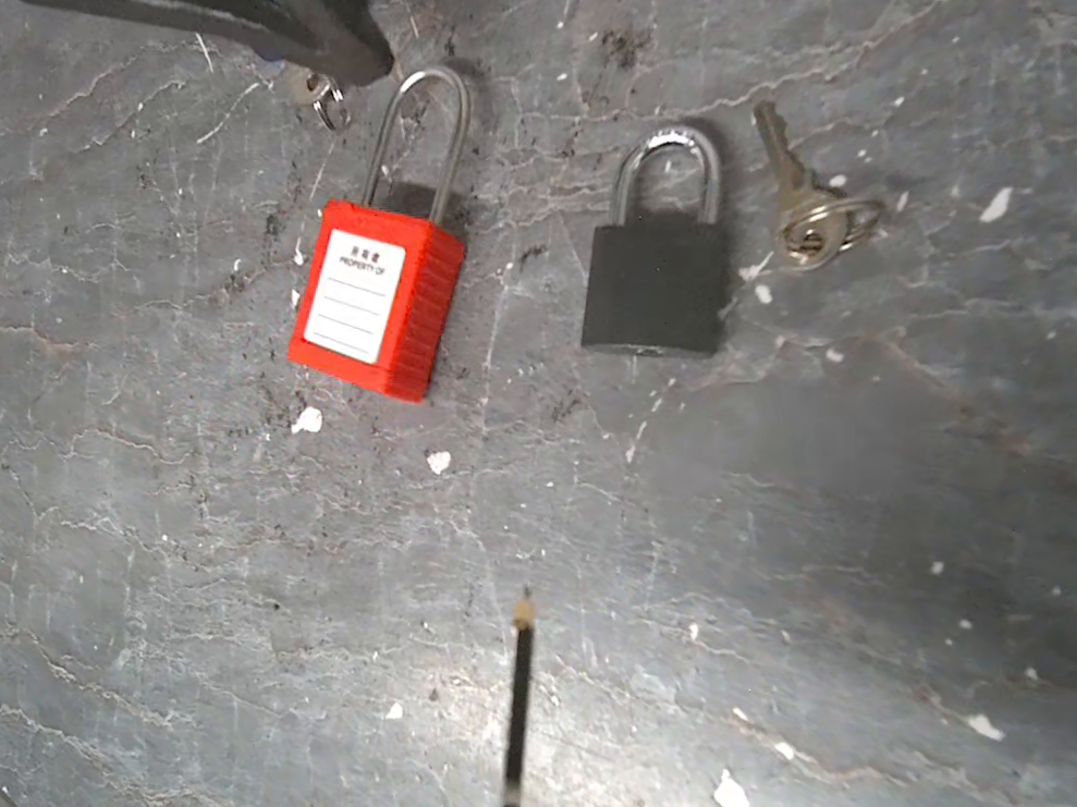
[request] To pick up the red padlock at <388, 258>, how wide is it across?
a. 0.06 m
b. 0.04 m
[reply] b. 0.04 m
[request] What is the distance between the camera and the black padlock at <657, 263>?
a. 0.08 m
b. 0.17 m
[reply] b. 0.17 m
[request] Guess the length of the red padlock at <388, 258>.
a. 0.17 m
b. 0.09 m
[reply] b. 0.09 m
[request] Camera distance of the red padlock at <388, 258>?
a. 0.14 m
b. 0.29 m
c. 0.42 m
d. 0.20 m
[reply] d. 0.20 m
